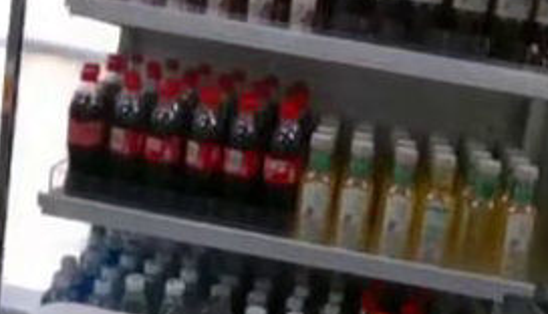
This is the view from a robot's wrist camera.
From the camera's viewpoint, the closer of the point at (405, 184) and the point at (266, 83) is the point at (405, 184).
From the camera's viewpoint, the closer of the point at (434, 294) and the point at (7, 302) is the point at (434, 294).
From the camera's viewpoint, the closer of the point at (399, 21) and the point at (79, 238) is the point at (399, 21).
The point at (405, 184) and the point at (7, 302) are 1.2 meters apart.
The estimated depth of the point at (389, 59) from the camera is 1.1 meters.
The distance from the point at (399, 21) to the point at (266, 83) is 0.3 meters.
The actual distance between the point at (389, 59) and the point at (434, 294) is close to 0.5 meters.
